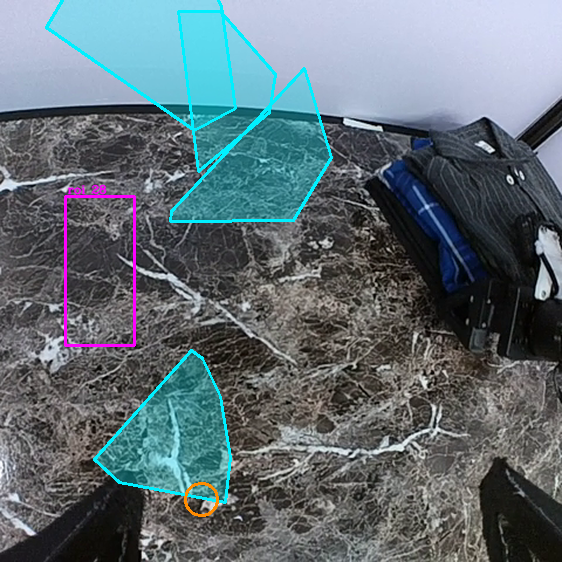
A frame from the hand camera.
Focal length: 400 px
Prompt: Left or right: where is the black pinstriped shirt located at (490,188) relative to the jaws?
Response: Right

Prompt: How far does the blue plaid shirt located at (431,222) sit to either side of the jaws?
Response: 4.8 inches to the right

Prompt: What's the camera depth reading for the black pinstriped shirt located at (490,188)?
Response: 15.3 inches

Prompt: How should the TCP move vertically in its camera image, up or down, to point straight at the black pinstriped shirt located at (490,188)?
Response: Up

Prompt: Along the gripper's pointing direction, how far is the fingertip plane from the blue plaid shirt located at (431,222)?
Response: 12.4 inches

